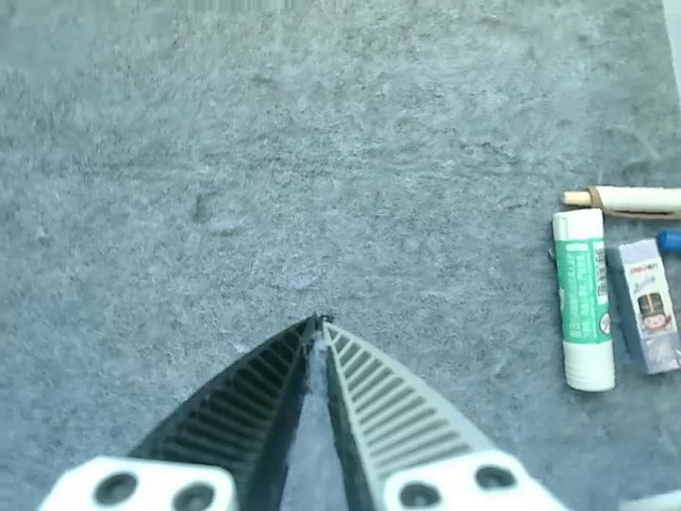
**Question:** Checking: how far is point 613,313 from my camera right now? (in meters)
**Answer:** 0.220 meters

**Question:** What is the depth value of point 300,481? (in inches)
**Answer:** 9.4 inches

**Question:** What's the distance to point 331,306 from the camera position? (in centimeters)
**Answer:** 23.3 centimeters

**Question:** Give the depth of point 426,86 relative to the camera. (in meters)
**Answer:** 0.225 meters

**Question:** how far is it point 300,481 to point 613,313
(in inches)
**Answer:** 6.6 inches

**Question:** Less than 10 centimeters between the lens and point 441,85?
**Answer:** no

